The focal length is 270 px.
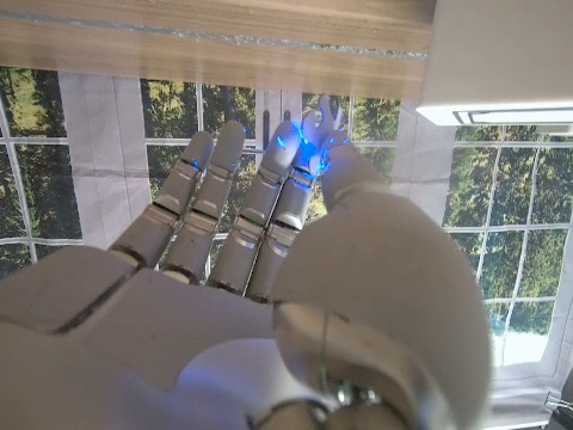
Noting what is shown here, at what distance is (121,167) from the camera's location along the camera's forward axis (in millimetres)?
534

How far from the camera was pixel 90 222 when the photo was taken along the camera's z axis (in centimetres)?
54.3

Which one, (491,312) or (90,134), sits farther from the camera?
(491,312)

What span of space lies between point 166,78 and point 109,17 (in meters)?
0.257

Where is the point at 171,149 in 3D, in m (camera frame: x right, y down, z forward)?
(-0.246, -0.127, 0.549)

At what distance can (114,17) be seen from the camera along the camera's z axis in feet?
0.835

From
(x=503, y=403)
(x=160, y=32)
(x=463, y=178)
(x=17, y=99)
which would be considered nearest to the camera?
(x=160, y=32)

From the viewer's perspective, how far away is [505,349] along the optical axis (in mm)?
858

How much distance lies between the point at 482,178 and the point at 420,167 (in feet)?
0.574

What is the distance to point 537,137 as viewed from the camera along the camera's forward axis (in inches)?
29.35

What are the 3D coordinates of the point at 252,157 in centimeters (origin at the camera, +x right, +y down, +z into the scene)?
(-7.8, -11.7, 58.8)

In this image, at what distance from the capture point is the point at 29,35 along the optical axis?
30.0 centimetres

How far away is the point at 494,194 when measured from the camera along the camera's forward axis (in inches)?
29.30

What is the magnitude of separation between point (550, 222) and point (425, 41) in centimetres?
77.7

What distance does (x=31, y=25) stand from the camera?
0.274m

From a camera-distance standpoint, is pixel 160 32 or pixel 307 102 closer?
pixel 160 32

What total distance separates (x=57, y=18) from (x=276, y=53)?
9.35 inches

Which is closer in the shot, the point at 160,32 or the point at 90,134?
the point at 160,32

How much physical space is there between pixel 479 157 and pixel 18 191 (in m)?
1.054

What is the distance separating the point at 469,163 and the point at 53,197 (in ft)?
3.160

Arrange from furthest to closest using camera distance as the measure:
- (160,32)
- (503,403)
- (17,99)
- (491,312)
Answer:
(503,403)
(491,312)
(17,99)
(160,32)

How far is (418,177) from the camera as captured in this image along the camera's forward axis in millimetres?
686

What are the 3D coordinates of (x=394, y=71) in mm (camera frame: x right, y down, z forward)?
(153, -192, 412)
